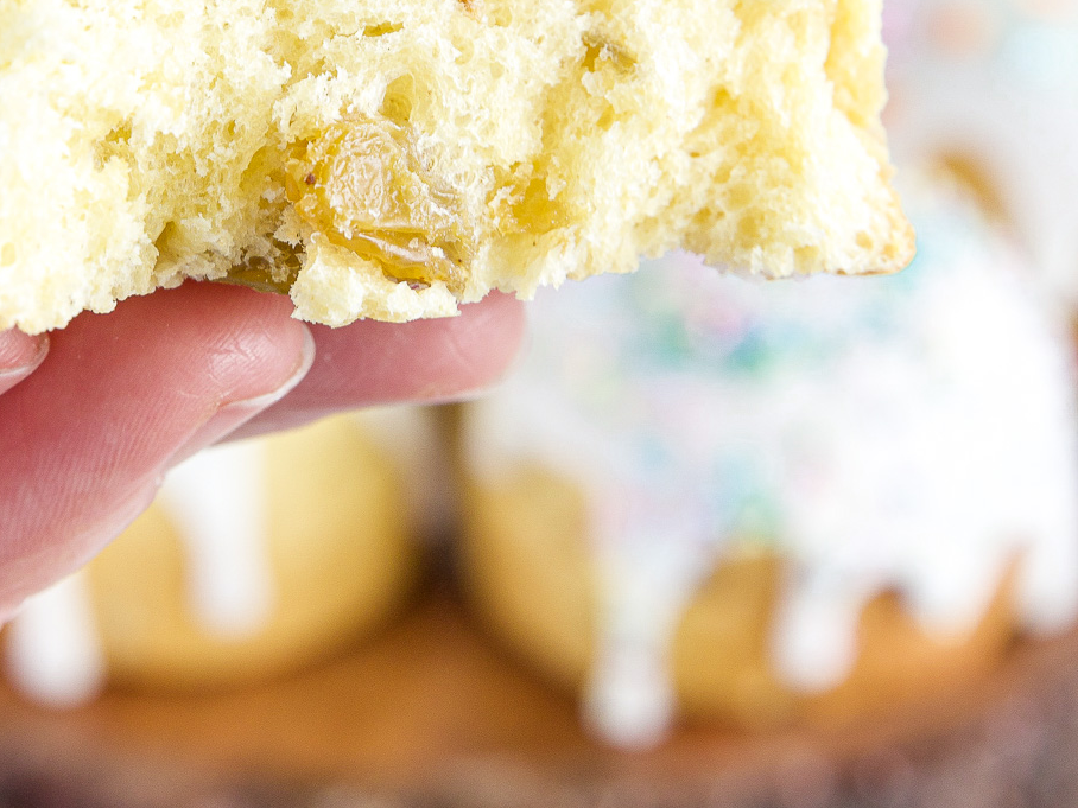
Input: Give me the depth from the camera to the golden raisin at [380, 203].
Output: approximately 16.0 centimeters
